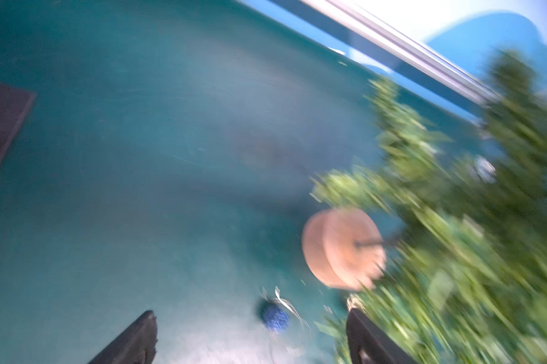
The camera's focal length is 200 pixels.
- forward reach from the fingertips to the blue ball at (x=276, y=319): 3.7 in
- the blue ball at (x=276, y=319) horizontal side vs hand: right
